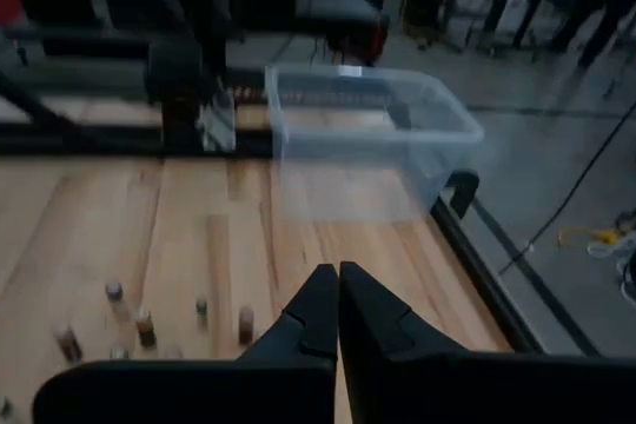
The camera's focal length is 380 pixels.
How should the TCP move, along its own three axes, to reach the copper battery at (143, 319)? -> left: 136 millimetres, then down: 141 millimetres, then forward: 175 millimetres
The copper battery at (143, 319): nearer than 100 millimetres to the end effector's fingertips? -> nope
